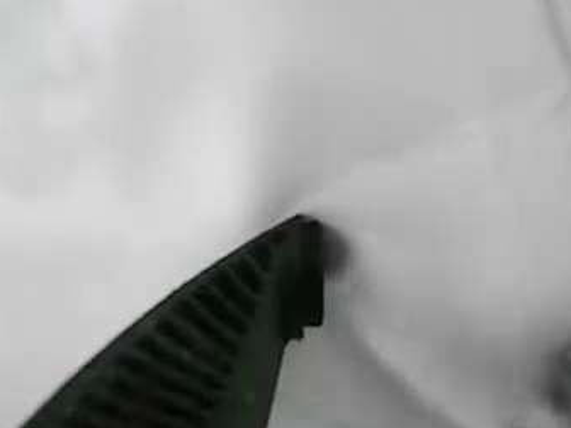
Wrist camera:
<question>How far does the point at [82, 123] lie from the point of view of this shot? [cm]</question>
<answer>13.4</answer>
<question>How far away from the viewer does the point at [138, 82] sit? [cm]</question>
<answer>12.7</answer>
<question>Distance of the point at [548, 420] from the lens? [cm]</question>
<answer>13.2</answer>
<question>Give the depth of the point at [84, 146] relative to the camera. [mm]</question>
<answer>136</answer>
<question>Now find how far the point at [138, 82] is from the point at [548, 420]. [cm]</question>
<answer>8.9</answer>
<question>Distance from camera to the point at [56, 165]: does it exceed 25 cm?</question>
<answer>no</answer>
